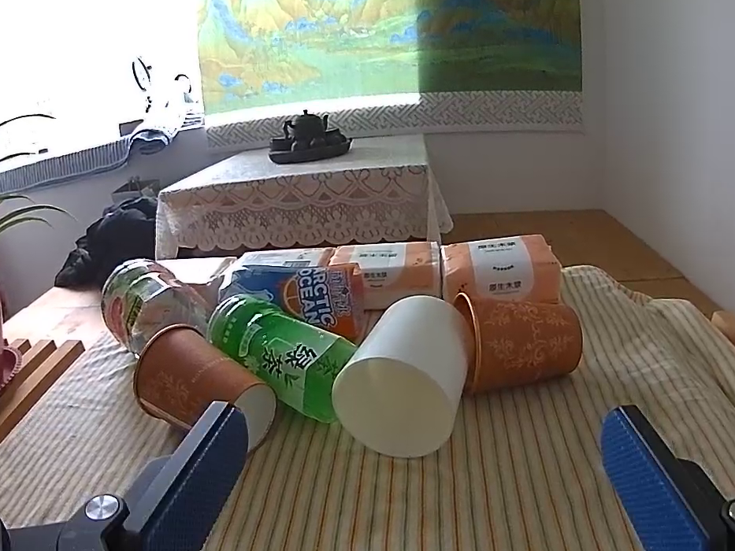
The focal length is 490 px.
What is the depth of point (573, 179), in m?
1.845
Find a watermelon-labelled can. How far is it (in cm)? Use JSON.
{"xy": [145, 308], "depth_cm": 34.3}
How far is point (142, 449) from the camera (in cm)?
28.9
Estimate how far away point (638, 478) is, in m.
0.086
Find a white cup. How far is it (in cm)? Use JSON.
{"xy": [401, 386], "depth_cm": 26.6}
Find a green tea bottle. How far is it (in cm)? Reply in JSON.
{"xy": [279, 359], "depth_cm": 30.9}
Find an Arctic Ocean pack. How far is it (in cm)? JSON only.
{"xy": [310, 296], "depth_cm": 40.4}
